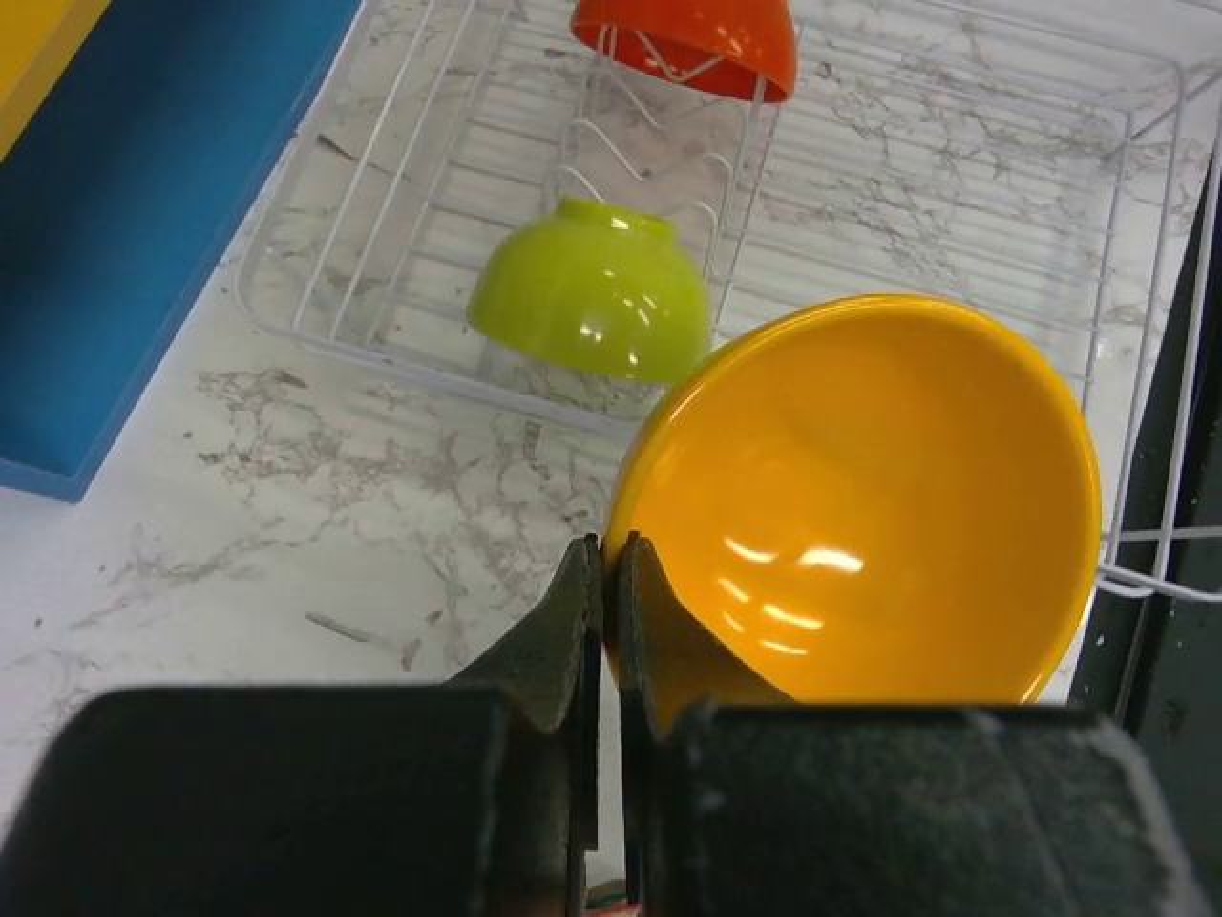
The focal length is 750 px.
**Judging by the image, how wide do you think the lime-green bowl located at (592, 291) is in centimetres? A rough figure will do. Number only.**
7

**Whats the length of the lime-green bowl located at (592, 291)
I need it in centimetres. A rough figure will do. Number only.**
9

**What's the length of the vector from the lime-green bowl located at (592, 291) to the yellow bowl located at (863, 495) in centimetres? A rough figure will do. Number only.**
15

